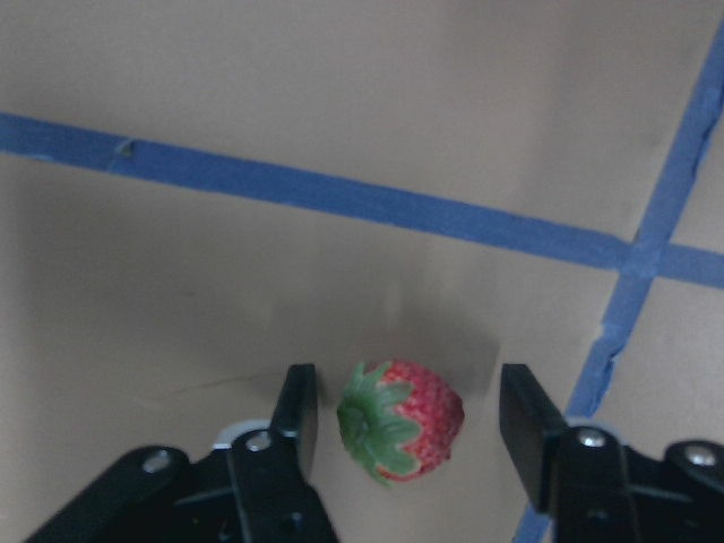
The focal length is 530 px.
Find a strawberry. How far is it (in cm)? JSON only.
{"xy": [401, 415], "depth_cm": 12.8}
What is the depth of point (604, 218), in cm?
14.0
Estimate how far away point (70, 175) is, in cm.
13.2
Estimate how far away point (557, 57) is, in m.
0.126
